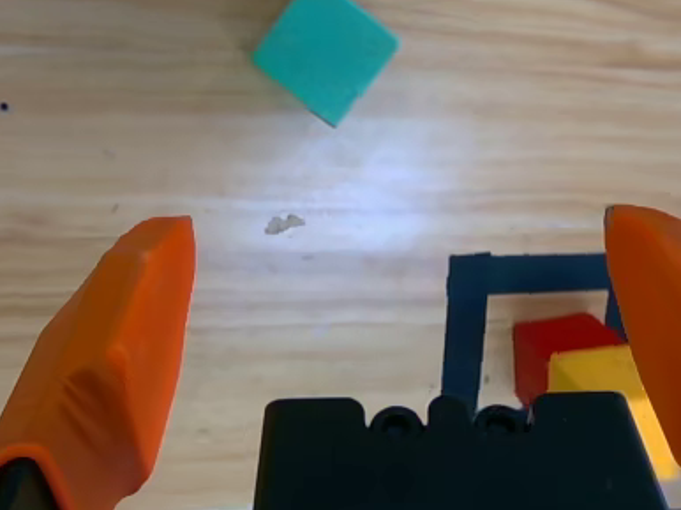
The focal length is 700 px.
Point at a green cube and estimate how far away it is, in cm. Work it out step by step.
Pixel: (323, 48)
Edges: (281, 13), (369, 86)
Size in pixels = √((369 − 281)² + (86 − 13)²) = 114 px
Physical size ≈ 4.1 cm
Depth = focal length × physical size ÷ size in pixels = 700 × 4.1 ÷ 114 = 25.2 cm
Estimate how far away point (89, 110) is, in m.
0.280
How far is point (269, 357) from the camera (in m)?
0.320
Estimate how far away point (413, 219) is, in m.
0.314
